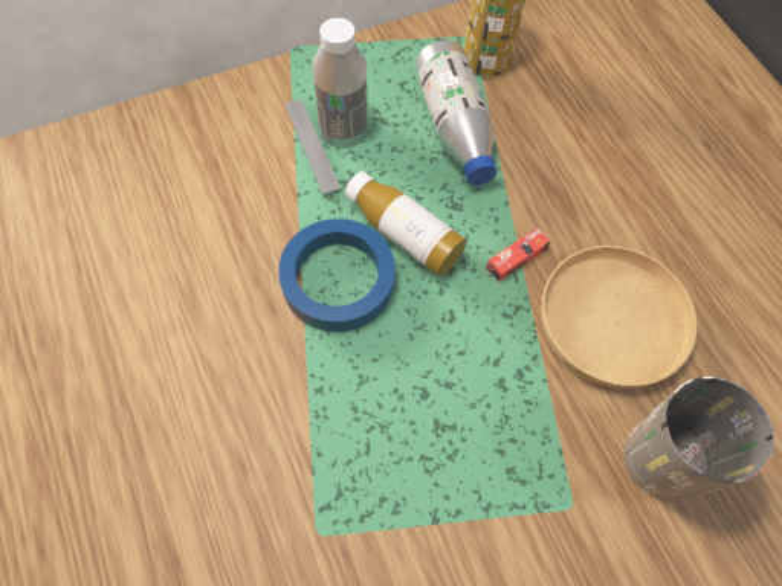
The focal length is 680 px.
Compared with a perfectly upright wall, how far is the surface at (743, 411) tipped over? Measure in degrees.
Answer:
2
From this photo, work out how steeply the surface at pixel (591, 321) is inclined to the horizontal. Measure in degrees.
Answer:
0
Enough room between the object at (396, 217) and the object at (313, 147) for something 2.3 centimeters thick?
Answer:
no
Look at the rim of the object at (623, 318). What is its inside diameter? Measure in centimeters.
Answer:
13.3
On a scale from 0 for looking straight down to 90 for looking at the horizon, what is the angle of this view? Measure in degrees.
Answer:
26
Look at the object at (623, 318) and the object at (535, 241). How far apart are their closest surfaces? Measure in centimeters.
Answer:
2.4
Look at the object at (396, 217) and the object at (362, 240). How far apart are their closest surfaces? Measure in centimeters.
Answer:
0.5
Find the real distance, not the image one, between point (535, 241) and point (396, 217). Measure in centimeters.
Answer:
13.4
